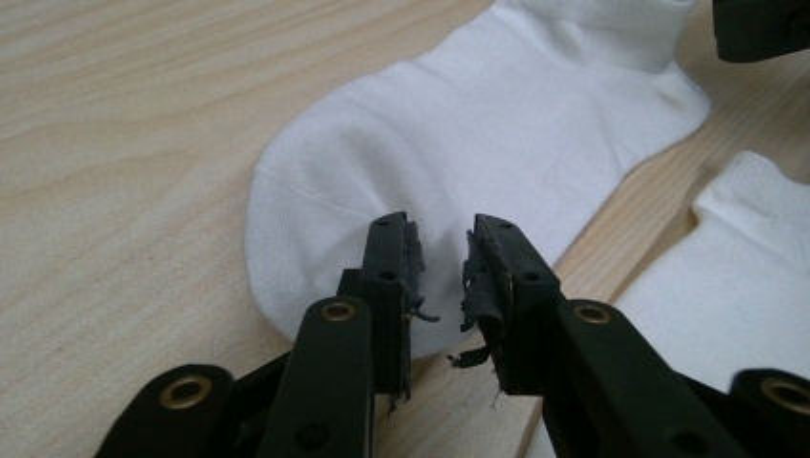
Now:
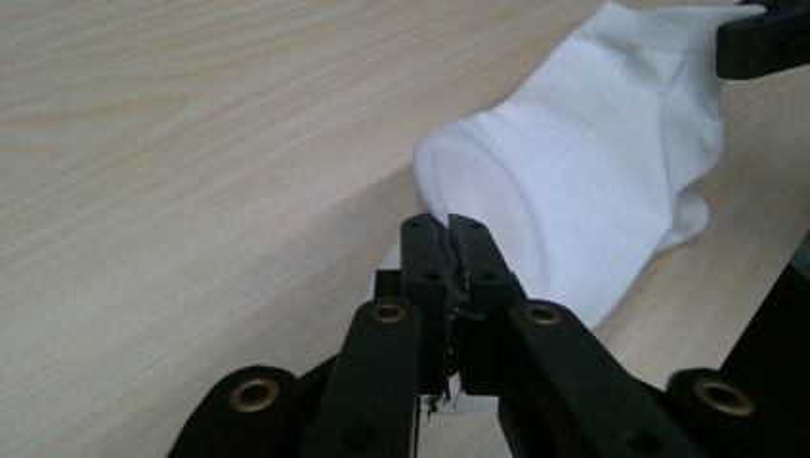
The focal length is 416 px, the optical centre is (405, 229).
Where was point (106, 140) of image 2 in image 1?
[55, 244]
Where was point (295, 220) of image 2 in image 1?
hidden
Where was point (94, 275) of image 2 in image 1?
out of view
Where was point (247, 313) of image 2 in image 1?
out of view
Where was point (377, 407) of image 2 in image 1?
on the gripper
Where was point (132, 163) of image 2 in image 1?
[103, 286]
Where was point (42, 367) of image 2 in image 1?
out of view
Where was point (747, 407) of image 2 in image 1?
on the gripper
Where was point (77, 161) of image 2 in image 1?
[3, 290]
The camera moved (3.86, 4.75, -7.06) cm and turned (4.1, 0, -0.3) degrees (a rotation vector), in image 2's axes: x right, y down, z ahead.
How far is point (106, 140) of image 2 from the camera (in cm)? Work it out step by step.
In image 1: (55, 244)
Lens distortion: small
Without the rotation = (55, 244) rotated by (-4.1, 0, 0.3) degrees = (53, 272)
Parallax in y = 272 - 140 = 132 px
Pixels from centre = 272 - 229 = 43 px
Depth = (focal length × move down - pixels from centre × move ahead) / parallax = (416 × 4.75 - 43 × (-7.06)) / 132 = (1976 - (-303.58)) / 132 = 2279.58 / 132 = 17.3 cm
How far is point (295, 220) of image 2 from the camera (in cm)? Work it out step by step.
In image 1: hidden, so can't triangulate
Depth by eye ≈ 17.1 cm
